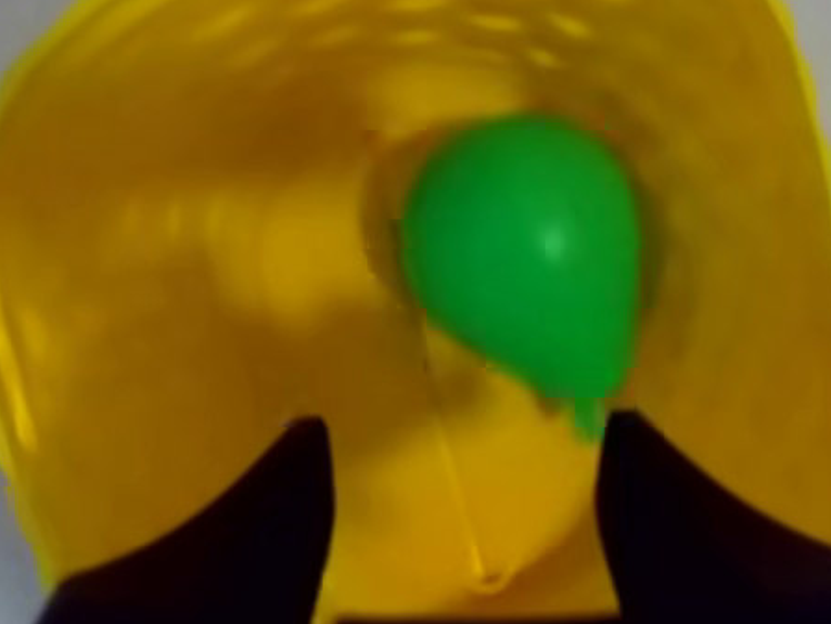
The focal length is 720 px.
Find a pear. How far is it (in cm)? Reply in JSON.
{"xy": [524, 249], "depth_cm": 18.3}
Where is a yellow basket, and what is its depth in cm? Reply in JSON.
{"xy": [112, 324], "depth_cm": 17.6}
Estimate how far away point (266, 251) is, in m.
0.217
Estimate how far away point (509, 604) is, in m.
0.234
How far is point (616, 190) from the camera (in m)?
0.191
